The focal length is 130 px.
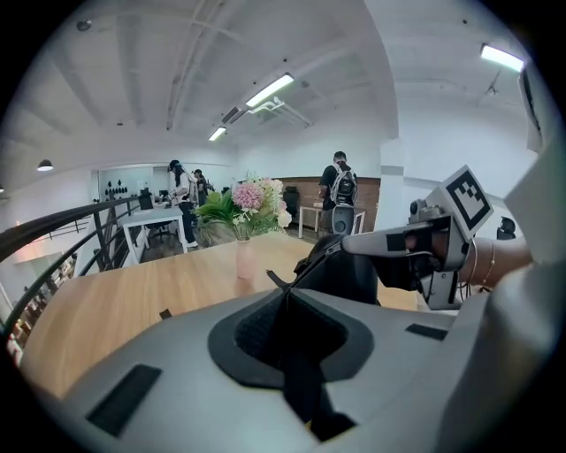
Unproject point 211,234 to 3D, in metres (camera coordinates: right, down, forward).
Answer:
(-1.694, 0.242, 2.909)

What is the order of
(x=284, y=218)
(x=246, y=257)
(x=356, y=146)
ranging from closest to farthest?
1. (x=284, y=218)
2. (x=246, y=257)
3. (x=356, y=146)

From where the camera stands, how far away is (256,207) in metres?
0.29

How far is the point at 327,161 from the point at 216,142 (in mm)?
4571

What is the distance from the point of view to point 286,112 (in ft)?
7.79

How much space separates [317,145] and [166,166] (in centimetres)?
549.3

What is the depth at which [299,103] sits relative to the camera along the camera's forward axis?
2568 millimetres

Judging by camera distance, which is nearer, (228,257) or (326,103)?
(228,257)

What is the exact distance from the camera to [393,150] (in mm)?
1712

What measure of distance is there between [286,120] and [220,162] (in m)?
3.18

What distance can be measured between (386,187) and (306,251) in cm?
243.2

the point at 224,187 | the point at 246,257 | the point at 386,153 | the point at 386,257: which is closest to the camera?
the point at 386,257

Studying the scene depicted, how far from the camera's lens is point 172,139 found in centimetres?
355.5

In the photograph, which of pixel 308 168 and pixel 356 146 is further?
pixel 308 168

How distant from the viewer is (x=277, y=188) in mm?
325

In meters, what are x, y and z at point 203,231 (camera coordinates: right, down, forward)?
(-2.024, 0.170, 3.078)

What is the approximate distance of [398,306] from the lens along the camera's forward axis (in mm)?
263

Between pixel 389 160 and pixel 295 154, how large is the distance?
2.32 m

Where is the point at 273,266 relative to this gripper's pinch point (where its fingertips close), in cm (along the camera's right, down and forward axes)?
(-4.6, 10.4, 37.3)

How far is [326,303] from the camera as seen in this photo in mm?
77

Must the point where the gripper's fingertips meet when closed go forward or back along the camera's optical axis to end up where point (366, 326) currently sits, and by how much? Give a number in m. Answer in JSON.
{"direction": "back", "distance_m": 0.061}

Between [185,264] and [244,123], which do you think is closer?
[185,264]

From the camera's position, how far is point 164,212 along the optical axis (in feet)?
5.27

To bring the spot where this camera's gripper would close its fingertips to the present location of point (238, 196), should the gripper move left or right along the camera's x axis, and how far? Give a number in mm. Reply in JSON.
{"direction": "left", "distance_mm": 104}

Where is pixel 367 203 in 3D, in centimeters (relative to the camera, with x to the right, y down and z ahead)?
(172.9, -43.0, 248.5)

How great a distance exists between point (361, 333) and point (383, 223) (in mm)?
2858

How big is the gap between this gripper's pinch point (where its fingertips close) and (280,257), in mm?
453
